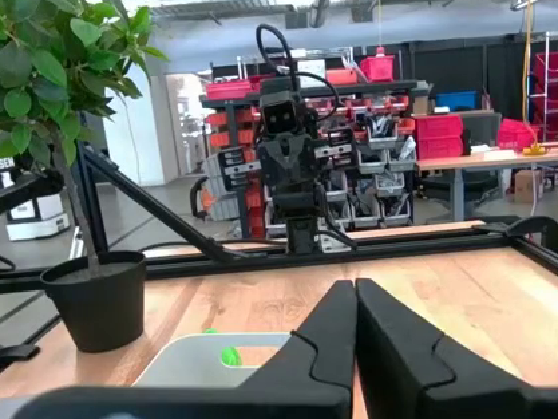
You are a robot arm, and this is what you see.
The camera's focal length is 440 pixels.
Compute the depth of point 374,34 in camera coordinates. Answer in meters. 3.904 m.
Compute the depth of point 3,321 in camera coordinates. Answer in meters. 2.302 m.
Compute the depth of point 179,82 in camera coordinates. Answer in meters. 4.156 m.
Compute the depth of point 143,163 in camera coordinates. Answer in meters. 4.120 m.
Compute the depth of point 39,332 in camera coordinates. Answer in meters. 0.556 m.
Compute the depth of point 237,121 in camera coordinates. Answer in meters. 2.025 m.
